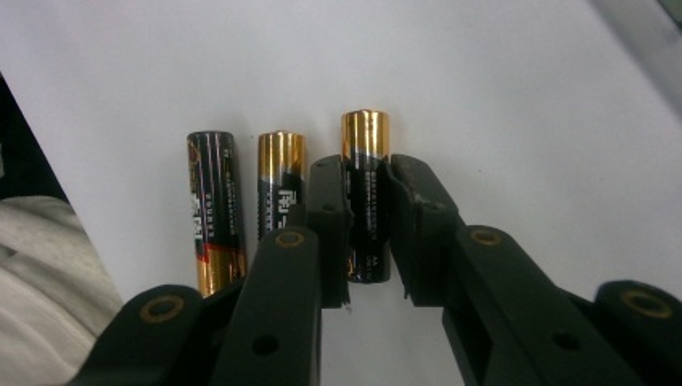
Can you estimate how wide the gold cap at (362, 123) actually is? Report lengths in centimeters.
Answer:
about 1.2 cm
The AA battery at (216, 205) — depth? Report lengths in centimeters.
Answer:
about 10.5 cm
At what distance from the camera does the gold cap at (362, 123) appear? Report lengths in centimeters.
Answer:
about 9.2 cm
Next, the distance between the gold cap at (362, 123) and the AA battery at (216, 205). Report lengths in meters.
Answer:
about 0.050 m
